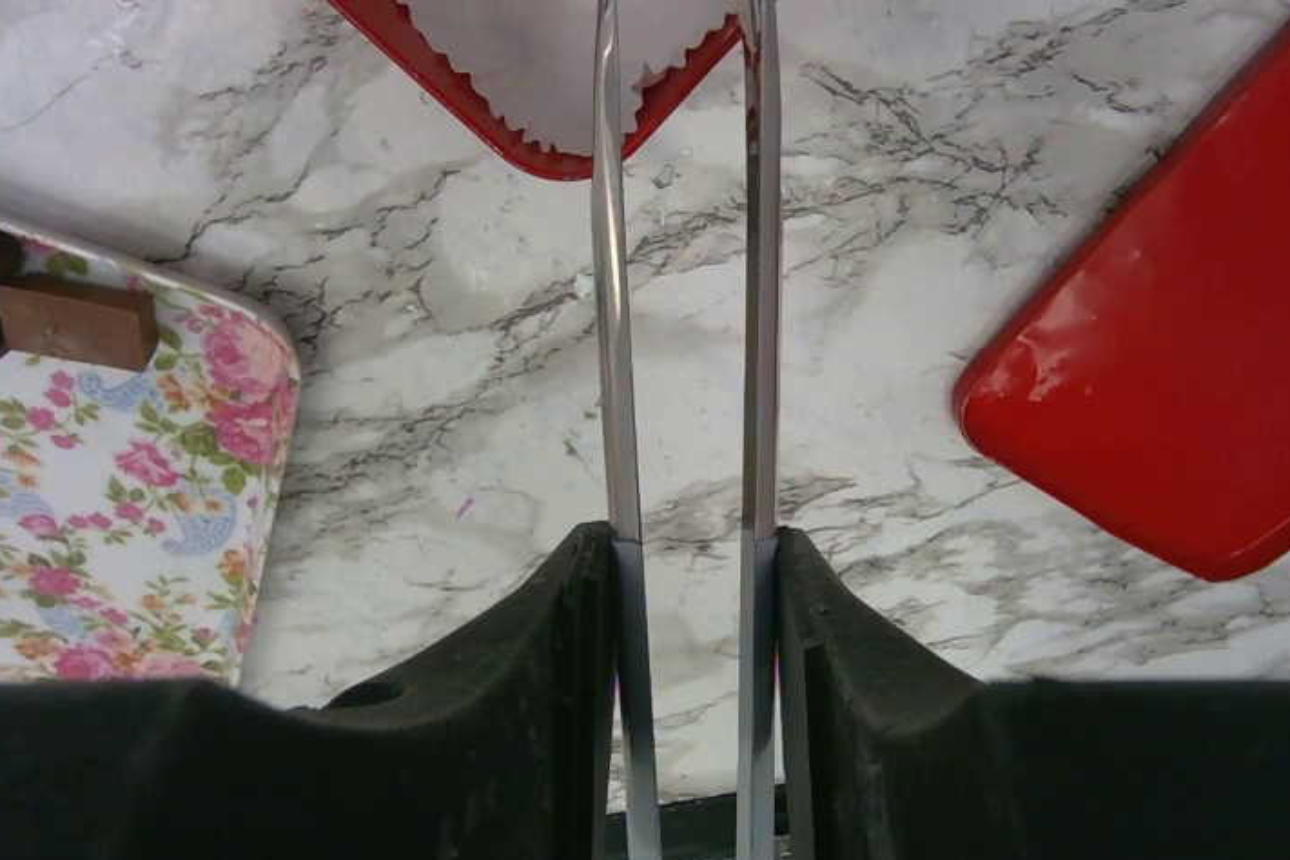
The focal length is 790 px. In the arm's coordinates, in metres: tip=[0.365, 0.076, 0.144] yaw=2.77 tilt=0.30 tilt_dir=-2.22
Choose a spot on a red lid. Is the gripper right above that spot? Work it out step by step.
Red lid: at (1243, 358)
Where the gripper would land: (677, 281)
Gap right in the picture ≈ 0.208 m
Gap up in the picture ≈ -0.038 m
Picture right, in the arm's axes = (cos(yaw), sin(yaw)) = (cos(2.77), sin(2.77)) = (-0.932, 0.363)
Picture up, in the arm's axes = (-sin(yaw), cos(yaw)) = (-0.363, -0.932)
Move = gap right × picture right + gap up × picture up = 0.208 × (-0.932, 0.363) + (-0.038) × (-0.363, -0.932) = (-0.180, 0.111) m
Target = tip + move = (0.365, 0.076) + (-0.180, 0.111) = (0.185, 0.187) m
Distance to move = √((-0.180)² + 0.111²) = 0.211 m
Lined up (within 0.02 m)? 0.211 ≥ 0.02, so no
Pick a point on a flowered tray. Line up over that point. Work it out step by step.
Flowered tray: at (115, 463)
Where the gripper would land: (677, 281)
Gap right in the picture ≈ -0.200 m
Gap up in the picture ≈ -0.057 m
Picture right, in the arm's axes = (cos(yaw), sin(yaw)) = (cos(2.77), sin(2.77)) = (-0.932, 0.363)
Picture up, in the arm's axes = (-sin(yaw), cos(yaw)) = (-0.363, -0.932)
Move = gap right × picture right + gap up × picture up = -0.200 × (-0.932, 0.363) + (-0.057) × (-0.363, -0.932) = (0.207, -0.019) m
Target = tip + move = (0.365, 0.076) + (0.207, -0.019) = (0.572, 0.057) m
Distance to move = √(0.207² + (-0.019)²) = 0.208 m
Already lined up (within 0.02 m)? 0.208 ≥ 0.02, so no
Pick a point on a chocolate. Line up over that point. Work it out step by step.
Chocolate: at (78, 322)
Where the gripper would land: (677, 281)
Gap right in the picture ≈ -0.174 m
Gap up in the picture ≈ 0.004 m
Picture right, in the arm's axes = (cos(yaw), sin(yaw)) = (cos(2.77), sin(2.77)) = (-0.932, 0.363)
Picture up, in the arm's axes = (-sin(yaw), cos(yaw)) = (-0.363, -0.932)
Move = gap right × picture right + gap up × picture up = -0.174 × (-0.932, 0.363) + 0.004 × (-0.363, -0.932) = (0.161, -0.067) m
Target = tip + move = (0.365, 0.076) + (0.161, -0.067) = (0.526, 0.009) m
Distance to move = √(0.161² + (-0.067)²) = 0.174 m
Already lined up (within 0.02 m)? 0.174 ≥ 0.02, so no
